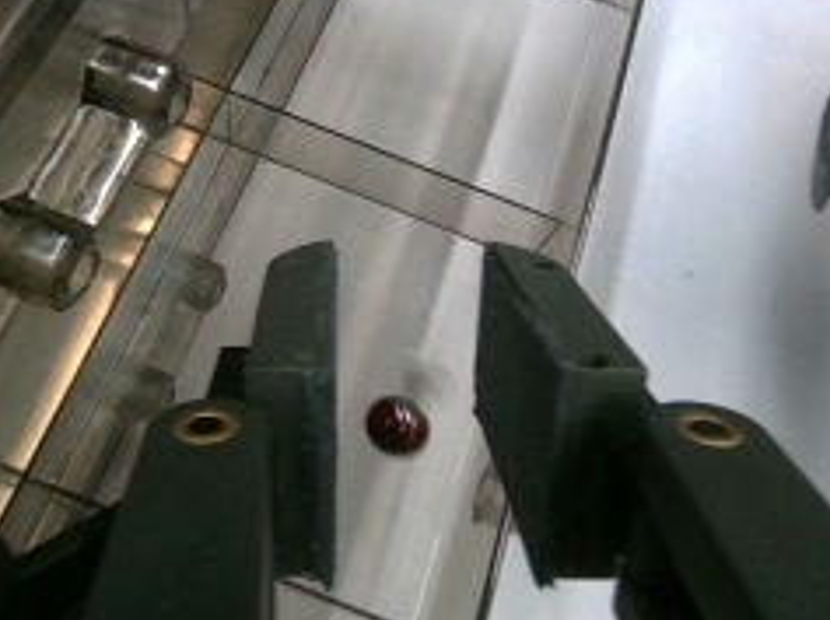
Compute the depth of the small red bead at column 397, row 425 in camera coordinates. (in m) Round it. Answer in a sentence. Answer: The distance between the lens and the small red bead at column 397, row 425 is 0.15 m.
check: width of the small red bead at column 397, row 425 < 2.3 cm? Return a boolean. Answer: true
